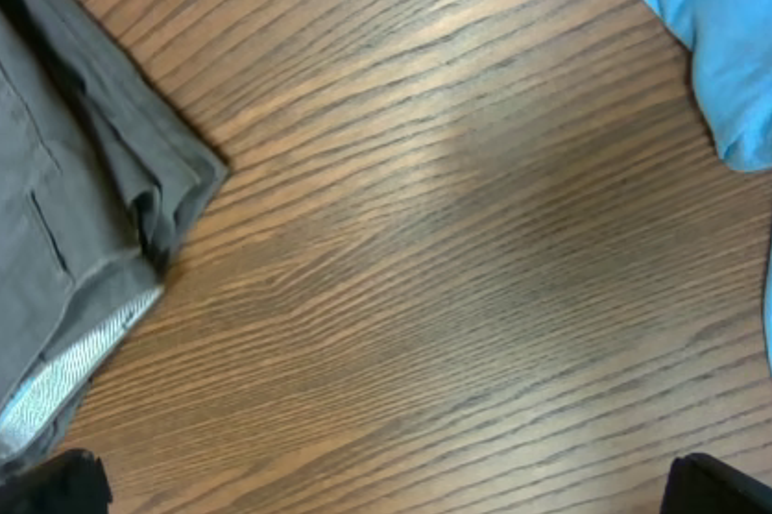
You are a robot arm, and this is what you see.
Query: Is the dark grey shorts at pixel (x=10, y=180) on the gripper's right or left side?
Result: left
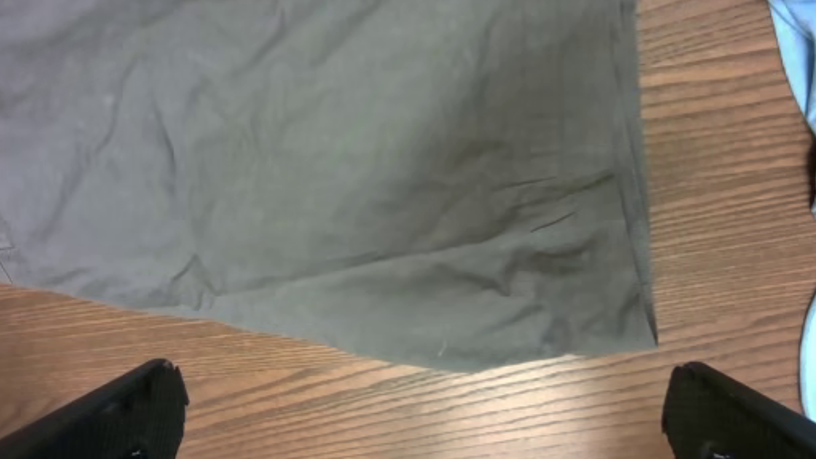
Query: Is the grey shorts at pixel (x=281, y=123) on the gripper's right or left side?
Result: left
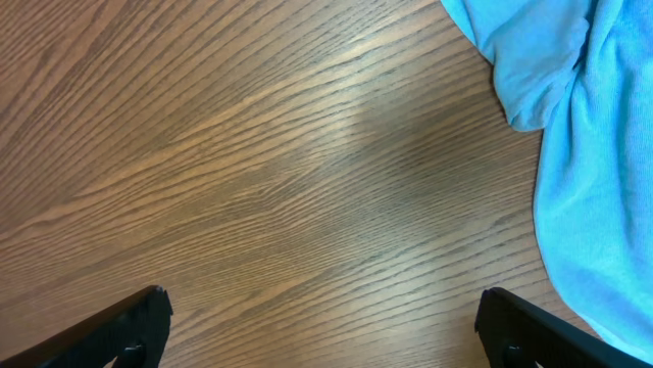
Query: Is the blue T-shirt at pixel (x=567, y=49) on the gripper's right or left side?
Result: right
